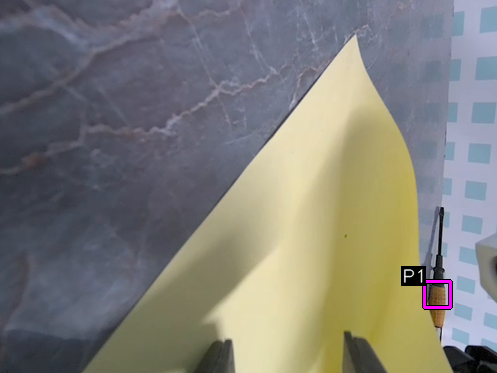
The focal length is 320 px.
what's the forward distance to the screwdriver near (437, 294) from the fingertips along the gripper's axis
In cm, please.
Around 27.5 cm.
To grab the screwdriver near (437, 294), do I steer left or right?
Right.
